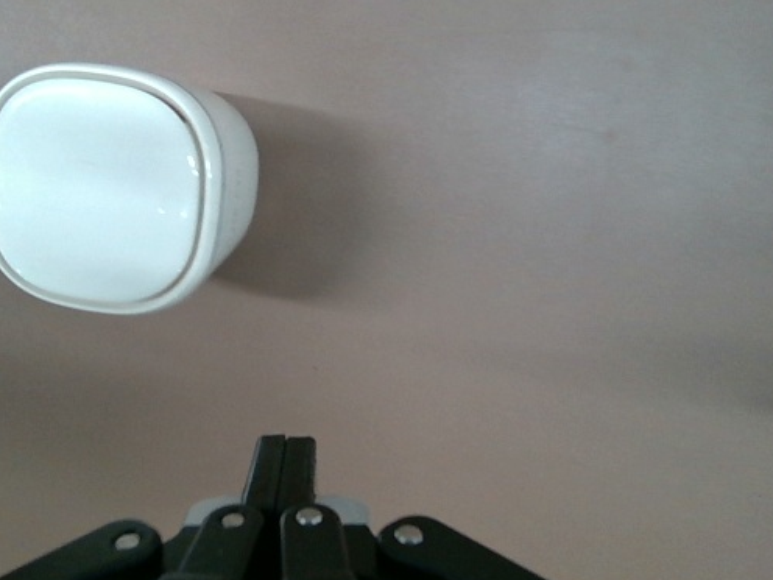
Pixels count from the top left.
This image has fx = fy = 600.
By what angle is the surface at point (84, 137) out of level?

1°

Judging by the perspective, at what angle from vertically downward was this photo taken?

15°

